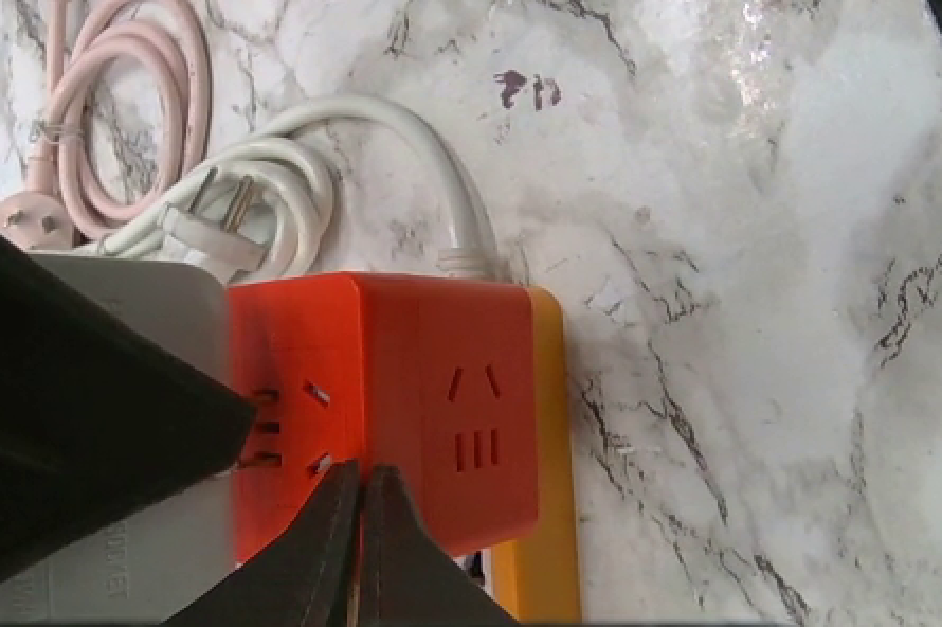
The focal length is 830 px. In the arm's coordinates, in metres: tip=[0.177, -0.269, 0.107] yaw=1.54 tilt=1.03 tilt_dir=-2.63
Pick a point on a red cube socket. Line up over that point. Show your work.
Red cube socket: pixel (371, 369)
Going straight down, the gripper lands at: (472, 464)
Gap right in the picture ≈ -0.004 m
Gap up in the picture ≈ 0.021 m
Picture right, in the arm's axes = (cos(yaw), sin(yaw)) = (cos(1.54), sin(1.54)) = (0.031, 1.000)
Picture up, in the arm's axes = (-sin(yaw), cos(yaw)) = (-1.000, 0.031)
Move = gap right · picture right + gap up · picture up = -0.004 · (0.031, 1.000) + 0.021 · (-1.000, 0.031) = (-0.021, -0.003) m
New position = tip + move = (0.177, -0.269) + (-0.021, -0.003) = (0.156, -0.272) m
Distance to move = √((-0.021)² + (-0.003)²) = 0.021 m
Already lined up (within 0.02 m)? 0.021 ≥ 0.02, so no
